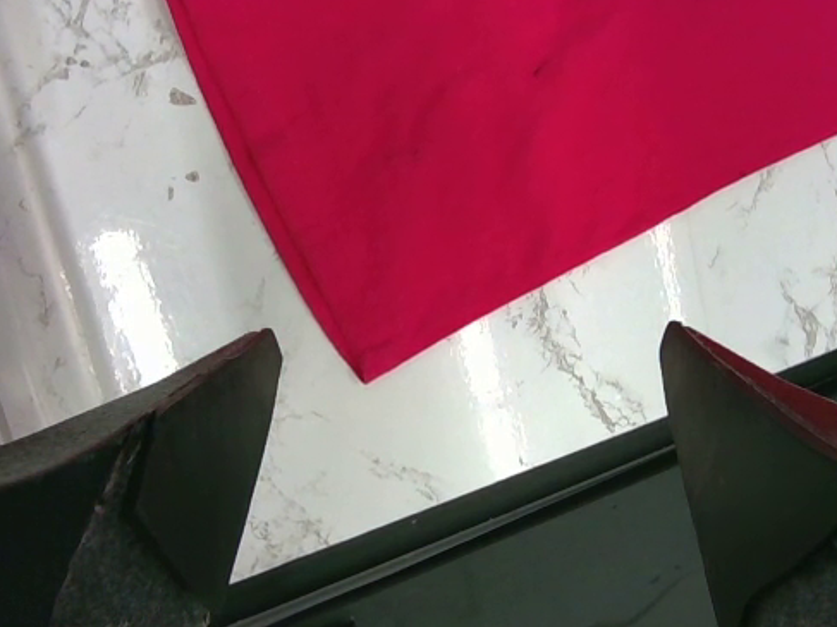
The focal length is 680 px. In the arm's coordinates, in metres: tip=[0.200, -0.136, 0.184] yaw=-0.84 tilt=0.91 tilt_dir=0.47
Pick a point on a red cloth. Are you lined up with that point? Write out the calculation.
Red cloth: at (476, 62)
Where the gripper would land if lowered straight down: (354, 298)
Error right in the image ~ 0.060 m
Error up in the image ~ 0.113 m
Image right, in the arm's axes = (cos(yaw), sin(yaw)) = (cos(-0.84), sin(-0.84)) = (0.667, -0.745)
Image up, in the arm's axes = (-sin(yaw), cos(yaw)) = (0.745, 0.667)
Move = error right * image right + error up * image up = 0.060 * (0.667, -0.745) + 0.113 * (0.745, 0.667) = (0.124, 0.031) m
Target = tip + move = (0.200, -0.136) + (0.124, 0.031) = (0.324, -0.105) m
Distance to move = sqrt(0.124**2 + 0.031**2) = 0.128 m
Lined up (within 0.02 m)? 0.128 >= 0.02, so no
